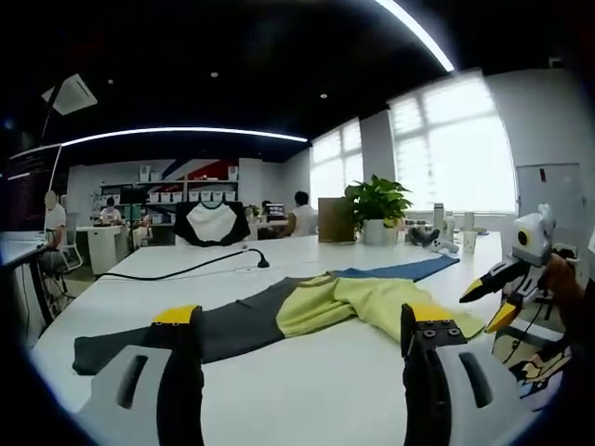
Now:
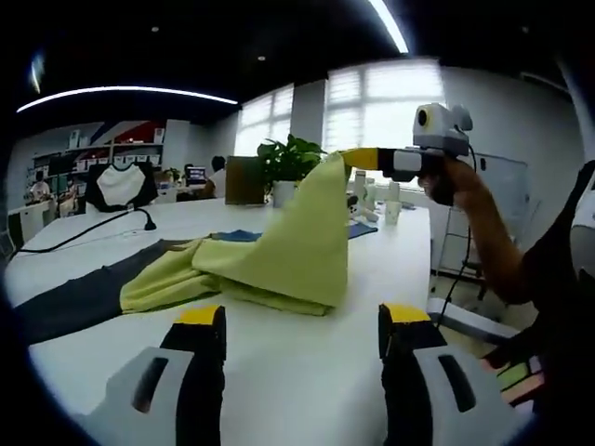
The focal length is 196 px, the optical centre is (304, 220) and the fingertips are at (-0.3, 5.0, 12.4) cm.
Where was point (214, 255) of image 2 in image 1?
[348, 289]
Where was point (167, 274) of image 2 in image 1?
[314, 305]
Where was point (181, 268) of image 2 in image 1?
[325, 301]
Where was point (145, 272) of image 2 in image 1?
[291, 305]
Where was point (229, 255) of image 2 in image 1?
[359, 289]
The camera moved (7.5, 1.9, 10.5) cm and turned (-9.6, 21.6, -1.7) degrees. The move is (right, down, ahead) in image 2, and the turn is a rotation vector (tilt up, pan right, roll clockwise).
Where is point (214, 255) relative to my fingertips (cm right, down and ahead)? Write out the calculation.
In image 1: (348, 289)
Lens distortion: too large to triangulate
Depth ~ 24.0 cm
Right of the camera ~ -12.1 cm
Down from the camera ~ 4.6 cm
From the fingertips = (right, down, depth) - fingertips = (-12.1, 4.6, 24.0) - (-0.3, 5.0, 12.4) = (-11.8, -0.4, 11.6) cm
Between the fingers? no
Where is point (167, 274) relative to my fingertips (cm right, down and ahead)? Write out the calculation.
In image 1: (314, 305)
Lens distortion: too large to triangulate
Depth ~ 20.3 cm
Right of the camera ~ -17.9 cm
Down from the camera ~ 7.0 cm
From the fingertips = (right, down, depth) - fingertips = (-17.9, 7.0, 20.3) - (-0.3, 5.0, 12.4) = (-17.6, 2.0, 7.9) cm
Between the fingers? no
